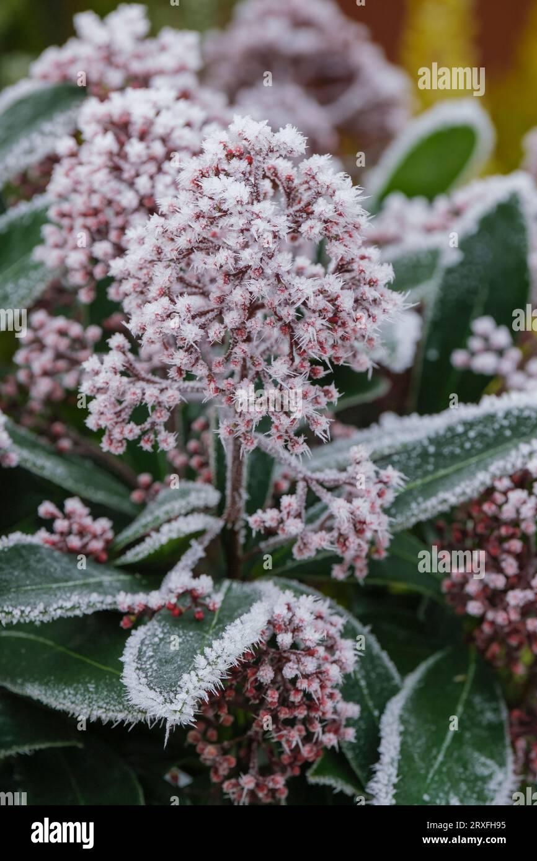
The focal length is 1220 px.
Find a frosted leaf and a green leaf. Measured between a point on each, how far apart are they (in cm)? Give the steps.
Frosted leaf: at (361, 686), depth ≈ 26.5 cm
Green leaf: at (473, 300), depth ≈ 32.1 cm
Gap across the image ≈ 9.6 cm
Depth gap = 32.1 − 26.5 = 5.6 cm
Straight-line distance = √(gap across the image² + depth gap²) = √(9.6² + 5.6²) = 11.1 cm
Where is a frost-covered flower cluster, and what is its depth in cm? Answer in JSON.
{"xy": [244, 290], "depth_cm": 22.5}
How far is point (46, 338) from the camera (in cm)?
29.0
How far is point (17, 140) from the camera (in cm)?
30.5
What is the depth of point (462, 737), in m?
0.266
